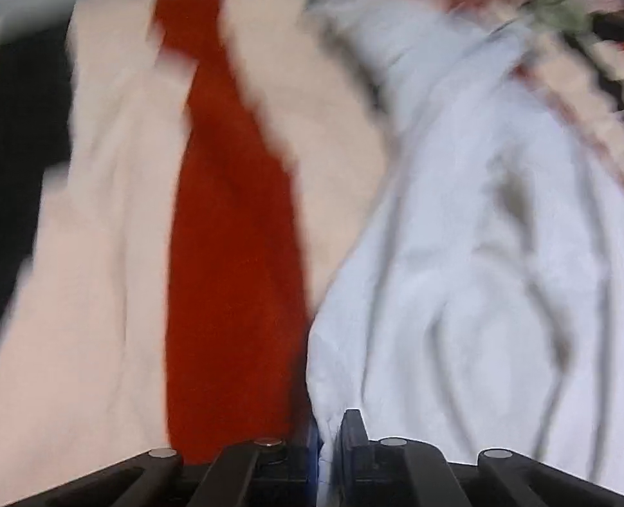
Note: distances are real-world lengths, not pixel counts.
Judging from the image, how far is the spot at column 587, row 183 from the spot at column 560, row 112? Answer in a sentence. I'd say 0.205 meters.
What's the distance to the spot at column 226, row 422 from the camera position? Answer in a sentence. It's roughly 0.203 meters from the lens.
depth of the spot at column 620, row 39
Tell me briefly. 1.085 meters from the camera.
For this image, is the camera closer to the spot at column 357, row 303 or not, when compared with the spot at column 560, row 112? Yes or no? yes
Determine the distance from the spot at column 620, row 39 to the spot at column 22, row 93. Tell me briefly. About 1.446 meters, straight-line.
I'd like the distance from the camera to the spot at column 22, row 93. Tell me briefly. About 0.364 meters from the camera.
